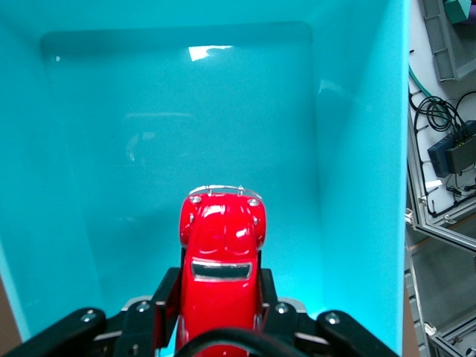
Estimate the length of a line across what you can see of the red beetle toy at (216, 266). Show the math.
Physical size ≈ 3.6 cm
Edges: (183, 266), (258, 268)
Size in the image = √((258 − 183)² + (268 − 266)²) = 75 px
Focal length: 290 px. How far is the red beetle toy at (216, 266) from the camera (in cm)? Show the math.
Distance = focal length × physical size ÷ size in the image = 290 × 3.6 ÷ 75 = 13.9 cm
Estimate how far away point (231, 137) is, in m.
0.228
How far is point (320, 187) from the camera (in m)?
0.256
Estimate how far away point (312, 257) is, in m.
0.268
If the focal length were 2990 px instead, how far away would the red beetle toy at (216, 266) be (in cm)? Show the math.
Distance = focal length × physical size ÷ size in the image = 2990 × 3.6 ÷ 75 = 143.5 cm
